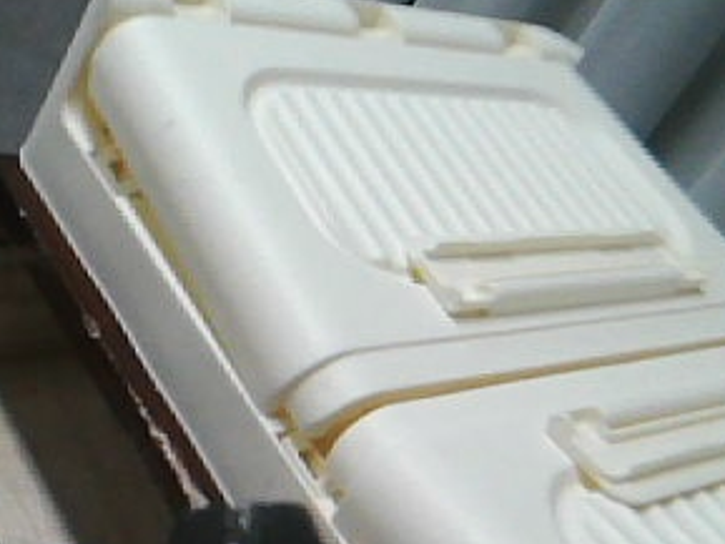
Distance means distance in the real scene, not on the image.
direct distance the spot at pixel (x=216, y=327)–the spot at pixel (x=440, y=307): 6.3 cm
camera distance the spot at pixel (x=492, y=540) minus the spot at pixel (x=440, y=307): -6.6 cm
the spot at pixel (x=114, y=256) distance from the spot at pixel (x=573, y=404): 13.9 cm
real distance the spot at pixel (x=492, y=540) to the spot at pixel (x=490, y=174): 16.0 cm
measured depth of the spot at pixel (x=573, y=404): 33.6 cm
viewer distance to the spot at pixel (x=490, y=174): 41.1 cm
